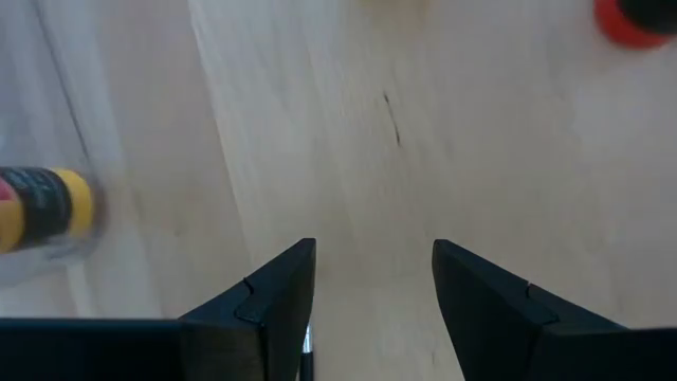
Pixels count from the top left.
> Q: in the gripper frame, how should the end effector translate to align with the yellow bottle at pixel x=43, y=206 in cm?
12.6 cm left, then 0.6 cm up
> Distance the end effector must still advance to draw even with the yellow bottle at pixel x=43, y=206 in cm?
about 2.5 cm
